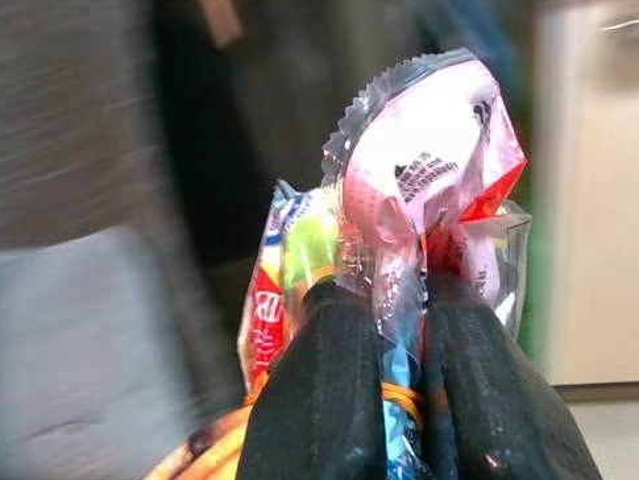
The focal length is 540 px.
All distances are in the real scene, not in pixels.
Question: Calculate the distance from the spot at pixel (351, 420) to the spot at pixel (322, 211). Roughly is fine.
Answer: 61mm.

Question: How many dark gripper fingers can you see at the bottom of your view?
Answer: Two fingers

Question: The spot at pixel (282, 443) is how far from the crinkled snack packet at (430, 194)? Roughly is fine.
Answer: 42mm.

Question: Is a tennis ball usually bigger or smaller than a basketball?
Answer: A tennis ball is much smaller than a basketball.

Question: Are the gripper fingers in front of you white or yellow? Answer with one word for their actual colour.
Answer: Black

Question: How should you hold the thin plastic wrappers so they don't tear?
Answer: Grip them gently but steadily, and avoid pulling hard on the plastic.

